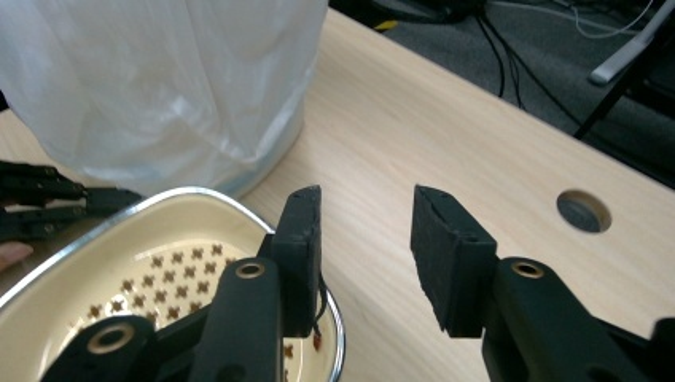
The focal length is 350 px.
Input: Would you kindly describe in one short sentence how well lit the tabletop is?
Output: The tabletop is well lit, with bright and fairly even light.
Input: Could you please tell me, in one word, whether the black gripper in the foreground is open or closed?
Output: Open
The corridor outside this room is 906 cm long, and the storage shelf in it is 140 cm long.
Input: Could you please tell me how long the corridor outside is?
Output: 906 cm long
Input: Compared with the surface at x=24, y=134, is the dish at pixel x=198, y=198 closer to the camera? Return a boolean.
Output: True
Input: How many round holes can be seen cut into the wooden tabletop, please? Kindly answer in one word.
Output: One
